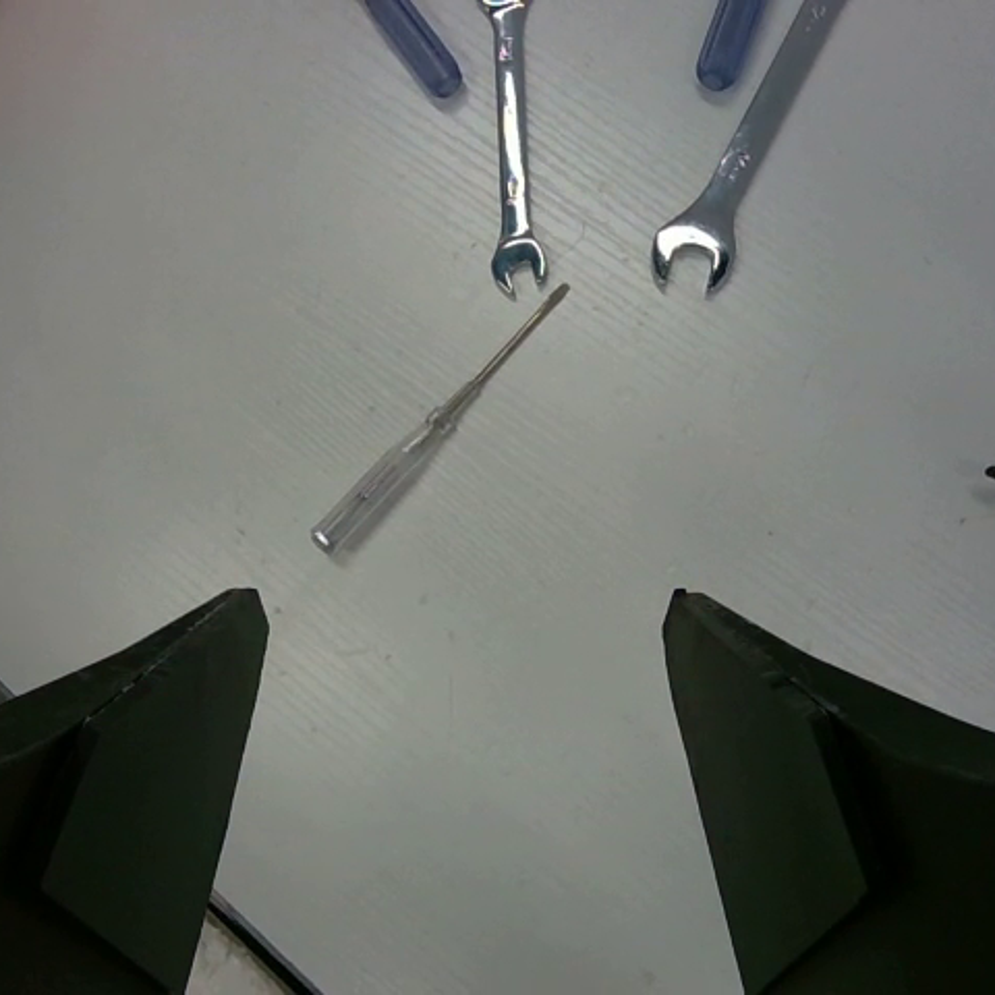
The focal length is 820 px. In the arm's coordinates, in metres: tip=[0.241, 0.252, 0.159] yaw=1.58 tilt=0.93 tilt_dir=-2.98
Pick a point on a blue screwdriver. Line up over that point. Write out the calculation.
Blue screwdriver: at (428, 57)
Going straight down, the gripper lands at: (549, 575)
Gap right in the picture ≈ -0.042 m
Gap up in the picture ≈ 0.198 m
Picture right, in the arm's axes = (cos(yaw), sin(yaw)) = (cos(1.58), sin(1.58)) = (-0.009, 1.000)
Picture up, in the arm's axes = (-sin(yaw), cos(yaw)) = (-1.000, -0.009)
Move = gap right * picture right + gap up * picture up = -0.042 * (-0.009, 1.000) + 0.198 * (-1.000, -0.009) = (-0.198, -0.044) m
Goal = tip + move = (0.241, 0.252) + (-0.198, -0.044) = (0.043, 0.208) m
Length of the move = sqrt((-0.198)^2 + (-0.044)^2) = 0.203 m
Lined up before the move (within 0.02 m)? 0.203 >= 0.02, so no
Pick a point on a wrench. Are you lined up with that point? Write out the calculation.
Wrench: at (703, 226)
Going straight down, the gripper lands at: (549, 575)
Gap right in the picture ≈ 0.058 m
Gap up in the picture ≈ 0.126 m
Picture right, in the arm's axes = (cos(yaw), sin(yaw)) = (cos(1.58), sin(1.58)) = (-0.009, 1.000)
Picture up, in the arm's axes = (-sin(yaw), cos(yaw)) = (-1.000, -0.009)
Move = gap right * picture right + gap up * picture up = 0.058 * (-0.009, 1.000) + 0.126 * (-1.000, -0.009) = (-0.127, 0.057) m
Goal = tip + move = (0.241, 0.252) + (-0.127, 0.057) = (0.114, 0.309) m
Length of the move = sqrt((-0.127)^2 + 0.057^2) = 0.139 m
Lined up (within 0.02 m)? 0.139 >= 0.02, so no
